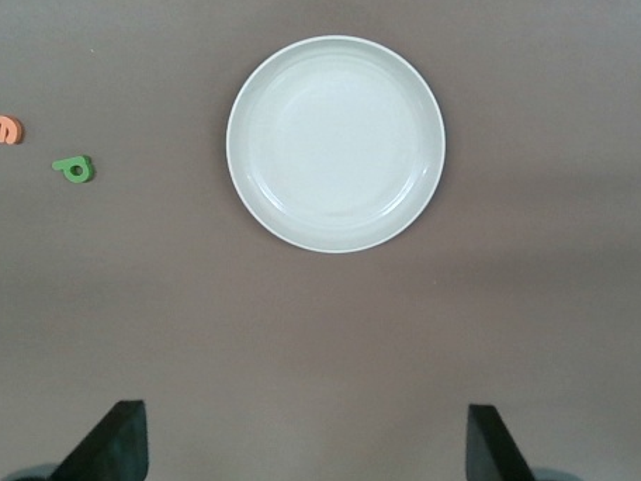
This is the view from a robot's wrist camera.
Next: depth of the spot at (280, 155) minus depth of the spot at (475, 432). Round it.
Answer: approx. 38 centimetres
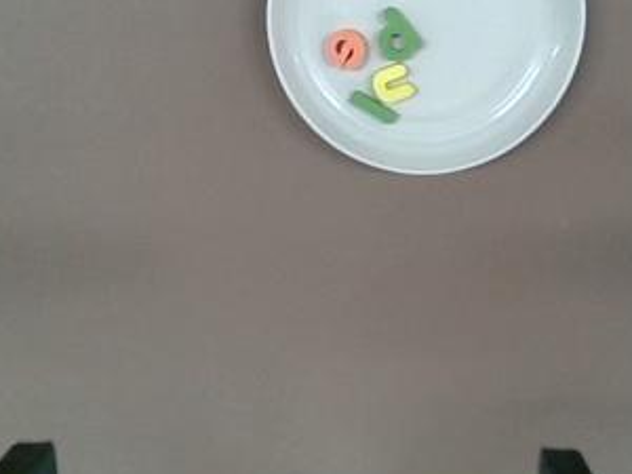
Next: depth of the spot at (144, 359) minus depth of the spot at (298, 36). Round it.
Answer: approx. 11 centimetres
